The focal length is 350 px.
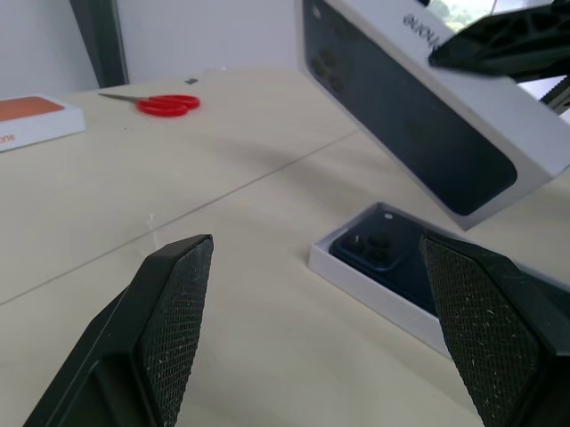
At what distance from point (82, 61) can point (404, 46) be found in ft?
3.23

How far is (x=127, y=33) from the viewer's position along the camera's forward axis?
2.996ft

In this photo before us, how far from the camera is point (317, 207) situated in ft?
1.04

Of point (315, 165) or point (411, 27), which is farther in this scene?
point (315, 165)

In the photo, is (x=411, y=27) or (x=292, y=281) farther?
(x=292, y=281)

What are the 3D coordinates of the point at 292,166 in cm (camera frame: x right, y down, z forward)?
(0.8, -5.4, 38.8)

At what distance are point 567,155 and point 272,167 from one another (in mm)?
269

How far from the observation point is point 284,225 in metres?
0.29

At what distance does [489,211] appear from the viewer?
18.9 centimetres

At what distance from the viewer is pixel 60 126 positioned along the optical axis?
42.1 cm

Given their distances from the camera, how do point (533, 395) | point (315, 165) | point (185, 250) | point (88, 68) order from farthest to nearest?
point (88, 68) → point (315, 165) → point (185, 250) → point (533, 395)

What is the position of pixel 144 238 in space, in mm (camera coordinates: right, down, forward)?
(-106, 18, 264)

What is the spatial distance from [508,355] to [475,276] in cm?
1.7

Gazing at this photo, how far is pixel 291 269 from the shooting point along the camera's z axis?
0.25 m

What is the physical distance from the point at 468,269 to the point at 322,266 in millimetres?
164

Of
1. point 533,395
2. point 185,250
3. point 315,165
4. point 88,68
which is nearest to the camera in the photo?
point 533,395

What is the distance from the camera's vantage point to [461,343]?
0.259 feet

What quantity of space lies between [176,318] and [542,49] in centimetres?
19.4

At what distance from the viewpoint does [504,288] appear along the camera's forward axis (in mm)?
67

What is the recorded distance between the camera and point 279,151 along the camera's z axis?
0.42 meters

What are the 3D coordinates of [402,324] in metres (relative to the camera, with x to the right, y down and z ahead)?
(0.070, 0.065, 0.208)

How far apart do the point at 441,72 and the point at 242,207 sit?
0.627 feet

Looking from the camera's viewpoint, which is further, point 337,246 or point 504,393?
point 337,246
